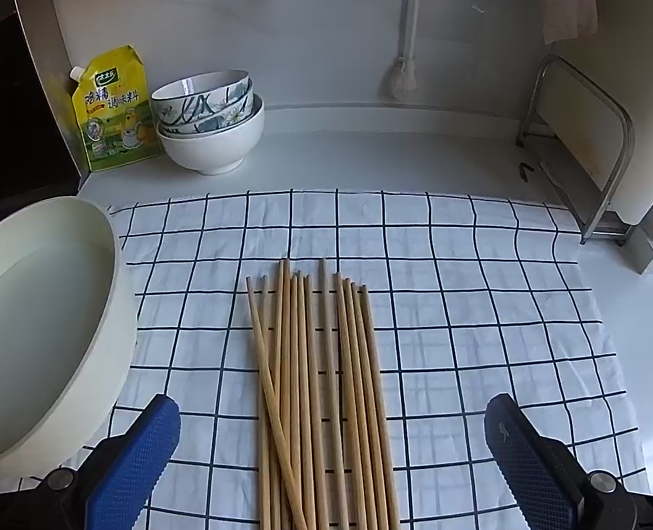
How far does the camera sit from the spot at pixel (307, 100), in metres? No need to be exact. It's roughly 0.50 metres from the lens.
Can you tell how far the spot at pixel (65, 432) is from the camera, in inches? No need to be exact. About 8 inches from the camera.
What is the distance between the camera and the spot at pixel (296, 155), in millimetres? Approximately 488 millimetres.
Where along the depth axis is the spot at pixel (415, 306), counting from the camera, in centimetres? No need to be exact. Estimated at 33 centimetres.
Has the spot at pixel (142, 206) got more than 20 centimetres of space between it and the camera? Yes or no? yes
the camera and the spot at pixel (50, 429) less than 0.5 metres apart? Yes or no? yes
